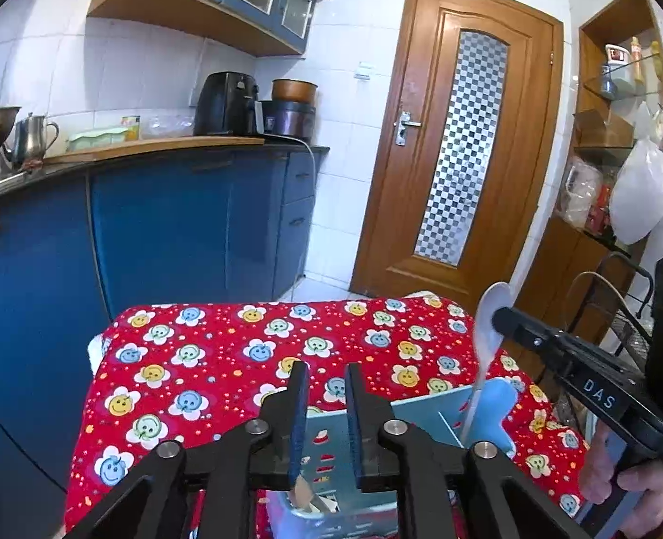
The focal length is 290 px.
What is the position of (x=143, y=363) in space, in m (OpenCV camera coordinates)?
(-0.213, 0.101, 0.268)

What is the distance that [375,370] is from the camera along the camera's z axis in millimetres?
333

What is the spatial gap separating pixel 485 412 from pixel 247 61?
1794mm

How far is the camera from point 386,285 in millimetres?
1621

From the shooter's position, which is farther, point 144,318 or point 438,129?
point 438,129

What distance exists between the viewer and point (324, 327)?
0.395 metres

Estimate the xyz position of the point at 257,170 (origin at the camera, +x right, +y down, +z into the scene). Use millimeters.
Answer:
(-255, -348, 959)

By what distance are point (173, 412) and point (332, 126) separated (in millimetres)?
1490

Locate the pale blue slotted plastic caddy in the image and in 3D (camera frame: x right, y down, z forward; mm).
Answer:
(335,515), at (2, 105, 93)

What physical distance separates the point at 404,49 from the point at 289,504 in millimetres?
1634

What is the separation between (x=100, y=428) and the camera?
0.175m

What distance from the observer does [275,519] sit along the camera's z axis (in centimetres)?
12.4

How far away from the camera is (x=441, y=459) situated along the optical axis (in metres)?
0.062

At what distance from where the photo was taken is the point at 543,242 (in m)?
1.132

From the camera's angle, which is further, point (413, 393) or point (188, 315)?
point (188, 315)

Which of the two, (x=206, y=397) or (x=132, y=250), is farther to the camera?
(x=132, y=250)

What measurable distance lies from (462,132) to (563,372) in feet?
4.686

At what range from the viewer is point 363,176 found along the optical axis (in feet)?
4.800
